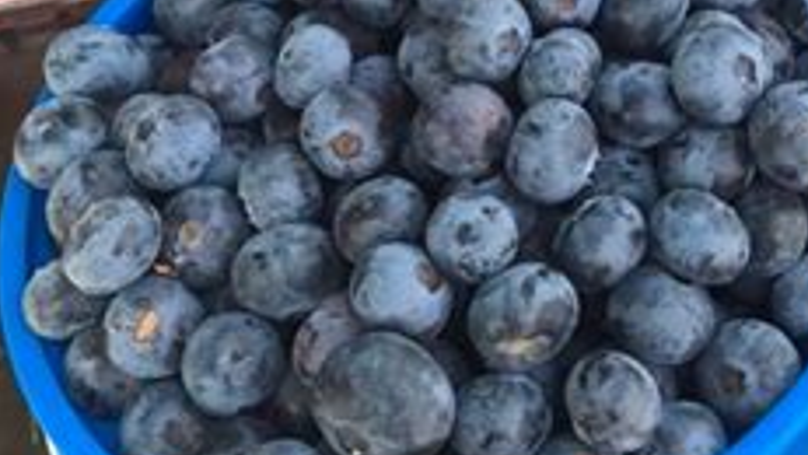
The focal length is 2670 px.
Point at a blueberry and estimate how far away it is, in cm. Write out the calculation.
Location: (383, 404)
Opposite edges: (323, 365), (445, 442)
Apparent size = √((445 − 323)² + (442 − 365)²) = 144 px
True size ≈ 2.4 cm
Distance from the camera = focal length × true size / apparent size = 2670 × 2.4 / 144 = 44.5 cm
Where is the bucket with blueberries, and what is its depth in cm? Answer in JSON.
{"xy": [473, 288], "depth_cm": 47.1}
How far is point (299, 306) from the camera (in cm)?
47.2
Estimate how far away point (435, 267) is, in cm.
46.7
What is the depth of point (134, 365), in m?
0.468
